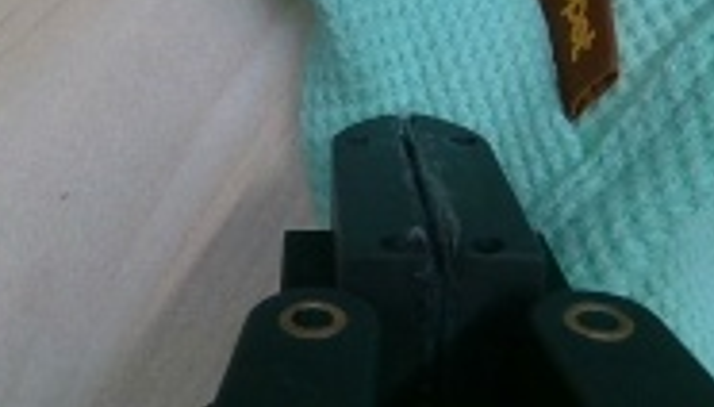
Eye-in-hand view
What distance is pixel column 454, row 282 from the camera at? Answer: Roughly 76 millimeters.
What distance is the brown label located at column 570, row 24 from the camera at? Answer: Roughly 99 millimeters.
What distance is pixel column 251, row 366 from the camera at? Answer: Roughly 65 millimeters.
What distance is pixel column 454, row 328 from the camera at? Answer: Roughly 77 millimeters.
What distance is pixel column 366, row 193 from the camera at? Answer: Roughly 84 millimeters.
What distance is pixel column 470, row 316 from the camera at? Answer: Roughly 77 millimeters.
